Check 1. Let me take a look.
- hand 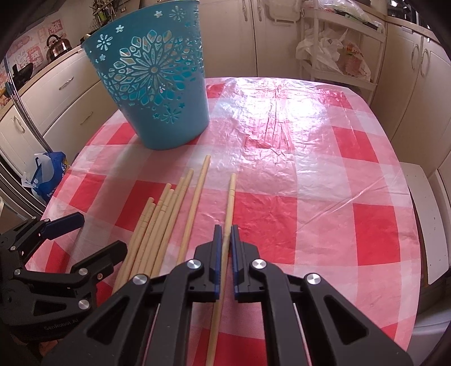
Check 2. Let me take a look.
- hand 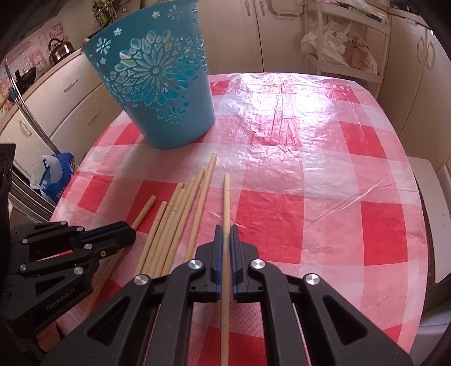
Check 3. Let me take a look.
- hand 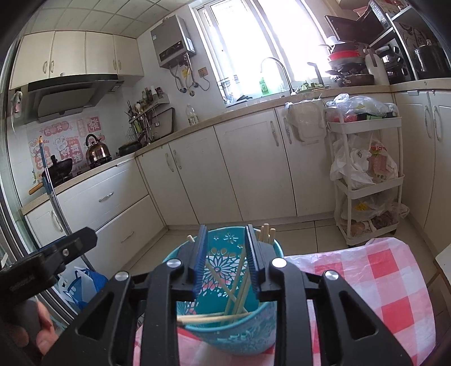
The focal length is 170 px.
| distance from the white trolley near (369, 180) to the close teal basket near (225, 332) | 80.7 cm |
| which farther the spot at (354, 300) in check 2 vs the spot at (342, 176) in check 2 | the spot at (342, 176) in check 2 |
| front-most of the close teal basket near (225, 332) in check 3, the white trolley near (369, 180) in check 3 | the close teal basket |
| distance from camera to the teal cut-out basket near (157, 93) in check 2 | 13.1 cm |
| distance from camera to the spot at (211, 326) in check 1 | 9.1 cm |
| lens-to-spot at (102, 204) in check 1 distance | 16.1 cm |
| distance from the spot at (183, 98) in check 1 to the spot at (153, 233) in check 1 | 13.0 cm |
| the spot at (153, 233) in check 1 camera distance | 13.6 cm |
